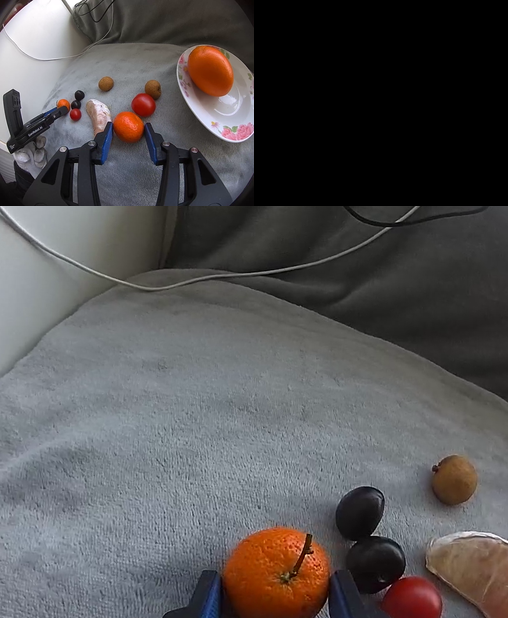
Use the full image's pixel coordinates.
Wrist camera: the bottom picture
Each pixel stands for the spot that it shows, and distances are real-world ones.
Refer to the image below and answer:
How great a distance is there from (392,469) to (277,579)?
4.30 inches

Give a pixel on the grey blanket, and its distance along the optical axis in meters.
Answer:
(108, 479), 0.139 meters

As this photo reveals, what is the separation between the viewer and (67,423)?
157 mm

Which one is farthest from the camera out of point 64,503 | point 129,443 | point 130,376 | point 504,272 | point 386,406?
point 504,272

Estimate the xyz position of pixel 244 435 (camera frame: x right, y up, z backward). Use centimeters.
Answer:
(-0.5, -1.1, -17.5)

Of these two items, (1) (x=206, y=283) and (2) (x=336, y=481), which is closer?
(2) (x=336, y=481)

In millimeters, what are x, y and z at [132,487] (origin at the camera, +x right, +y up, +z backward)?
(-50, -29, -139)

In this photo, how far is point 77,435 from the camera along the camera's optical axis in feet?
0.500

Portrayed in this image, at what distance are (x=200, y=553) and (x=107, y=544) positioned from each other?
0.116ft

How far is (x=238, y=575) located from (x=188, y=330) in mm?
175

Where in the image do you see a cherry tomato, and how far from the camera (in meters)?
(410, 604), 0.108 meters

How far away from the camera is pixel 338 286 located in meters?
0.318

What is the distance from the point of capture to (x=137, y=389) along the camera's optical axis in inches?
7.22

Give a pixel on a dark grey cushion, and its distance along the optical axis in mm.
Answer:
(399, 277), 295 mm

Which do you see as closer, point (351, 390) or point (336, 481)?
point (336, 481)

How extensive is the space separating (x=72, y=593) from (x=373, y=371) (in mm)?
228

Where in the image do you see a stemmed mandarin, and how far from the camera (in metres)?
[277,578], 0.099 metres

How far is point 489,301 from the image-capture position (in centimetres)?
27.4

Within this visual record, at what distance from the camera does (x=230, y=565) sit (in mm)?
107

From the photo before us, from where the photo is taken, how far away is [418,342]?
1.055 feet

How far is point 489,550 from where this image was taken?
5.15 inches
